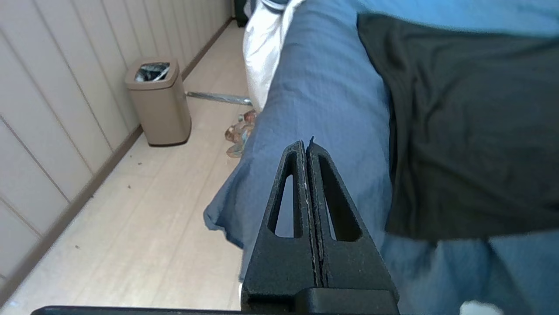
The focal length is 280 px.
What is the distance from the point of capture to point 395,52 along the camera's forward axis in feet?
1.44

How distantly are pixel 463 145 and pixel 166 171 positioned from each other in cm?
104.5

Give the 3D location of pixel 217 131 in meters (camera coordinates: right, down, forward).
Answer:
(-0.266, -0.130, 1.264)

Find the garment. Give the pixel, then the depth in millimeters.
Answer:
[471, 123], 329 millimeters

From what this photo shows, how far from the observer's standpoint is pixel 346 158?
317 mm

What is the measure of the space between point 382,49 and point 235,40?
1654 mm

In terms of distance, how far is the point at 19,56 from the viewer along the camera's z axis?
2.523ft

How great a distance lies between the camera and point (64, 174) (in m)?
0.96

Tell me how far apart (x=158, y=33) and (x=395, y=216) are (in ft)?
4.58

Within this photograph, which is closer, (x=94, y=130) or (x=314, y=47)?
(x=314, y=47)

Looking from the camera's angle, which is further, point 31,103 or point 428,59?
point 31,103

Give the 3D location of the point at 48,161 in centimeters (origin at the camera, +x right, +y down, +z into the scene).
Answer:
(-72.7, 0.0, 90.0)

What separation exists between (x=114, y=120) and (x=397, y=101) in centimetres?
114.0

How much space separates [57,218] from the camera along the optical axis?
96.6 centimetres

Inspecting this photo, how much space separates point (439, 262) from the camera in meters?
0.32

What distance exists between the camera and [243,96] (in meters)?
1.49

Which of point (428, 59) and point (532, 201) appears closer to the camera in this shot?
point (532, 201)

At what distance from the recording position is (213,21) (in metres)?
1.87
